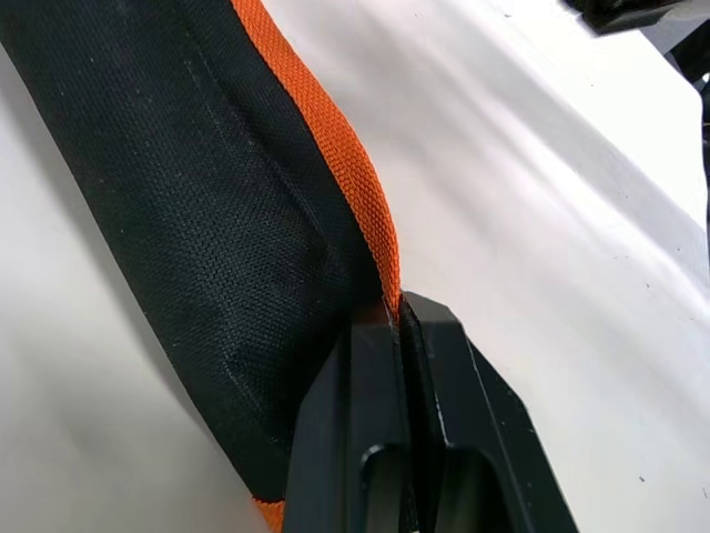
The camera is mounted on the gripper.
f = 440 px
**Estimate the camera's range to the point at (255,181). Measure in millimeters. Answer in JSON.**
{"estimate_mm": 102}

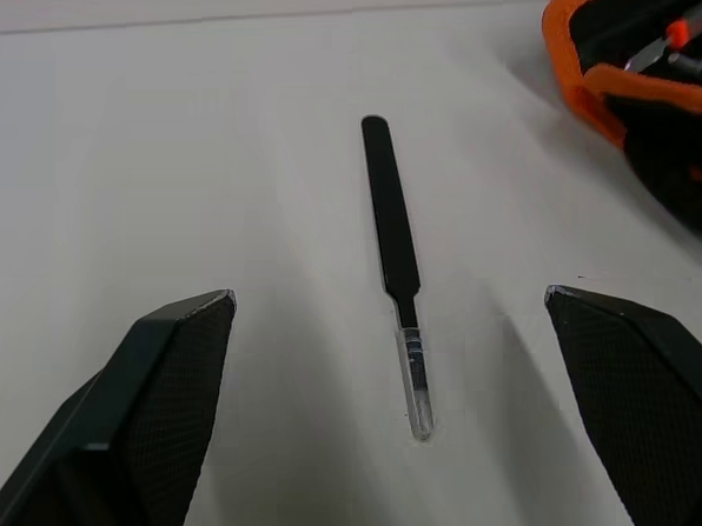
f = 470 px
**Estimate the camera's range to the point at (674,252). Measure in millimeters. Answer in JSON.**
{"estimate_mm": 144}

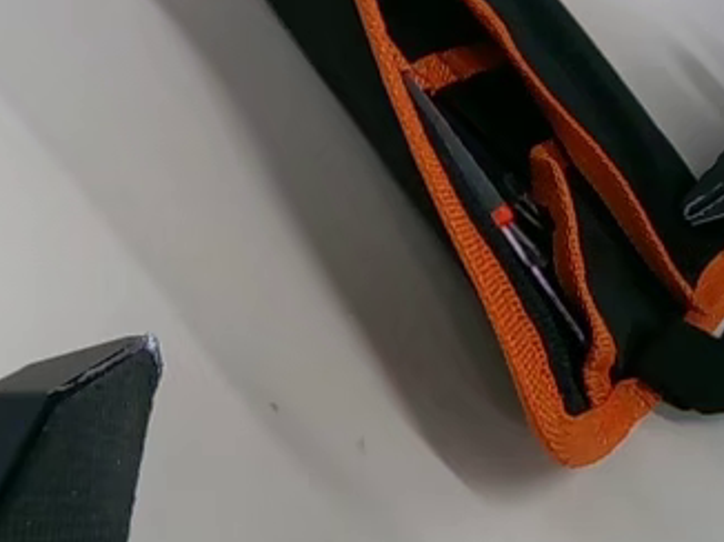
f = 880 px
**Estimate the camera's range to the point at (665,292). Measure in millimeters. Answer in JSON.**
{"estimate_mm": 220}

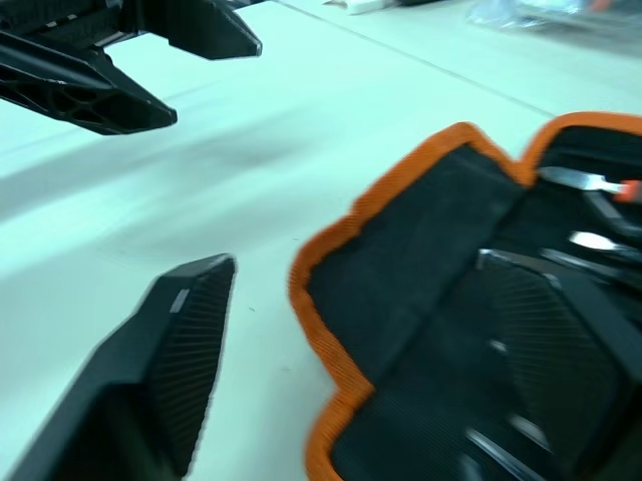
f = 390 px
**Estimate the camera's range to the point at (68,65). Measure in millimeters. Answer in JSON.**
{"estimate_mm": 126}

